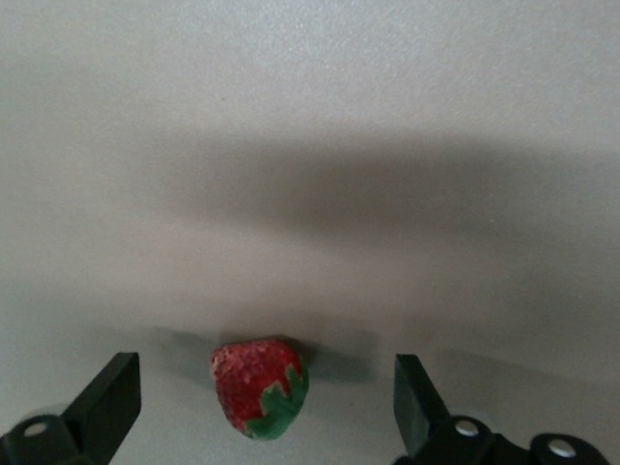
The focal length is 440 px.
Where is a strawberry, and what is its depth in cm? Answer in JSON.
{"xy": [260, 375], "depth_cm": 14.3}
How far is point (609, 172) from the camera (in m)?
0.131
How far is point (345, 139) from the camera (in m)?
0.141
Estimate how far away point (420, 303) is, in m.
0.150
